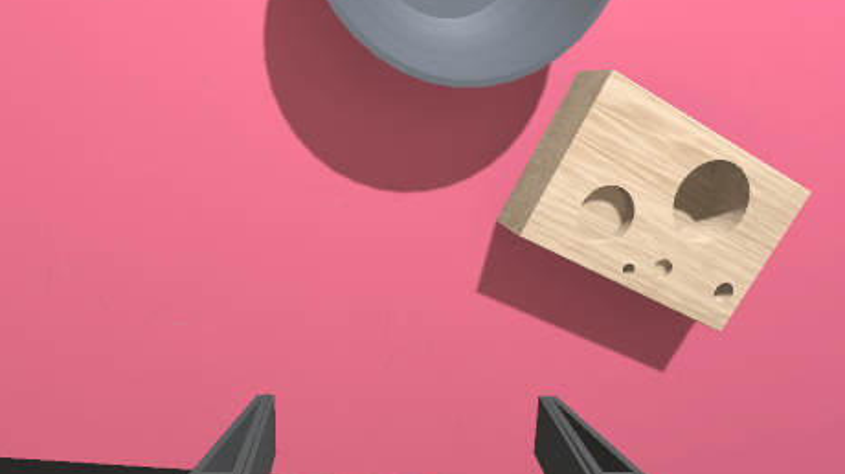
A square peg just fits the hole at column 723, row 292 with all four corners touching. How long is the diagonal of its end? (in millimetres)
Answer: 11 mm
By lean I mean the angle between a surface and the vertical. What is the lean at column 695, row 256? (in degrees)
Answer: 90°
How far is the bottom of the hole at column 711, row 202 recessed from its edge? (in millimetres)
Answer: 21 mm
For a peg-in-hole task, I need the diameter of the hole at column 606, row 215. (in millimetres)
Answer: 29 mm
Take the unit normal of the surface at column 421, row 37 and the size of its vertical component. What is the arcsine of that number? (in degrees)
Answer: 46°
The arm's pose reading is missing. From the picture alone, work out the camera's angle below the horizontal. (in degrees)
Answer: 67°
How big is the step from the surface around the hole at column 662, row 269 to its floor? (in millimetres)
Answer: 3 mm
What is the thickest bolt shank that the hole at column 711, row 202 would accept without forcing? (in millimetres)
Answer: 42 mm
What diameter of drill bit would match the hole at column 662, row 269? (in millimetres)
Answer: 11 mm
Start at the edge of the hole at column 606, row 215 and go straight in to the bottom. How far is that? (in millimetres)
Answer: 6 mm
